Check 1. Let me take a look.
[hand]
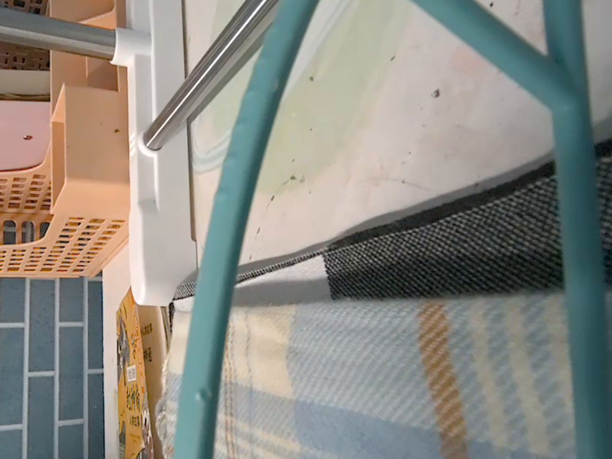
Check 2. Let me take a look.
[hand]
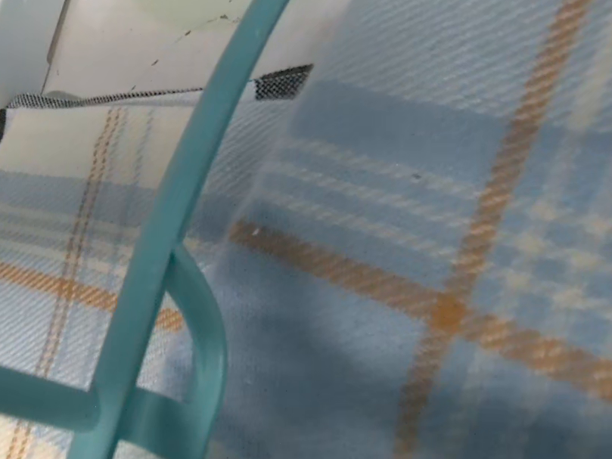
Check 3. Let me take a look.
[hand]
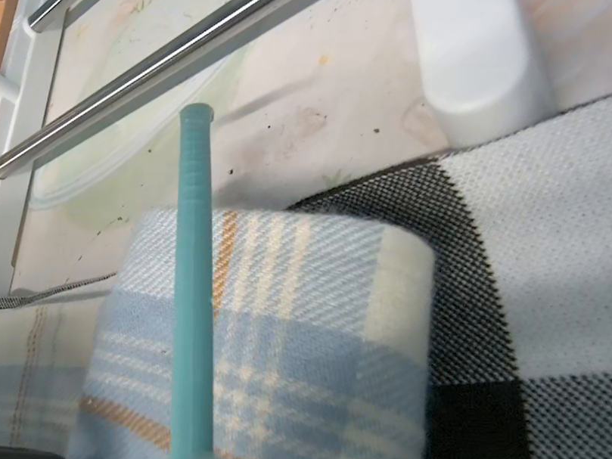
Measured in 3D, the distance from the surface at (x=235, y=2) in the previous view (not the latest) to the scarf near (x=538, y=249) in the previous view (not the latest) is 19.3 cm.
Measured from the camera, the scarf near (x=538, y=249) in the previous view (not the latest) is 12.7 cm away.
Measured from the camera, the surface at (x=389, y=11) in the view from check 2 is 14.9 cm away.
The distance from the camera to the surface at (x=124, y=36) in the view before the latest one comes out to 28.2 cm.
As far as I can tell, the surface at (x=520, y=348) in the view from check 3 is 18.4 cm from the camera.
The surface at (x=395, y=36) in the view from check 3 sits 26.5 cm from the camera.
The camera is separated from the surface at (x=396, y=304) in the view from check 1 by 17.7 cm.
